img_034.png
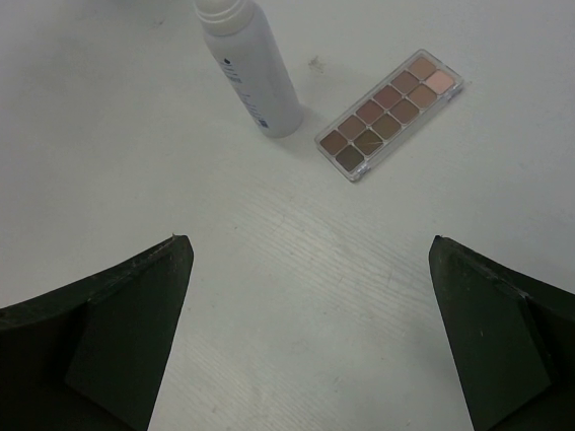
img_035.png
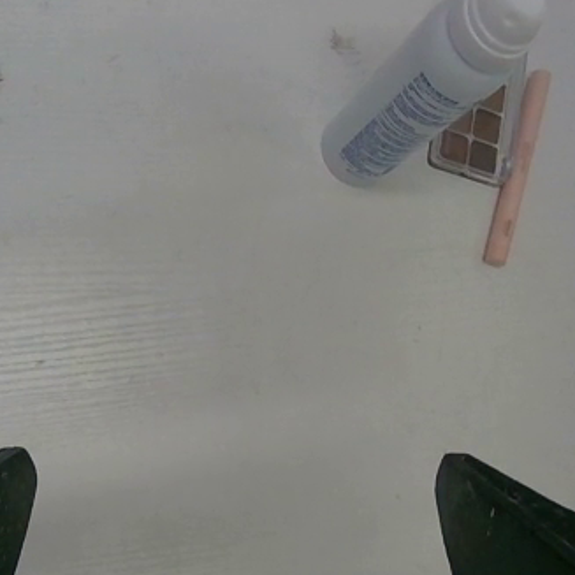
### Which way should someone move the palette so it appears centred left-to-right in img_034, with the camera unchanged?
left

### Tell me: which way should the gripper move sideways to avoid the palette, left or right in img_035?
left

